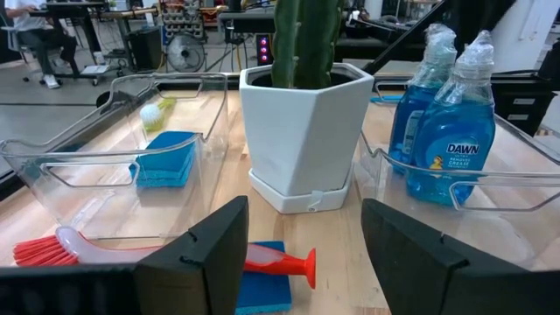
How far left/right, up/down and in/out from the fingertips is the blue sponge at pixel (265, 296) in mm? A rough figure will do.

left by 24, down by 121, forward by 75

What forward distance along the tool axis separates the fingertips from the cactus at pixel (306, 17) in mm? A rough figure will do.

170

For this frame, decide whether the end effector is aligned with the white pot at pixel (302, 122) to within 20mm. Yes or no?

yes

please estimate depth for the white pot
Use mm. A rough figure will do.

262

Using the camera on my hand, how far up or down is the cactus from where I point in mm? A rough figure will do.

up by 87

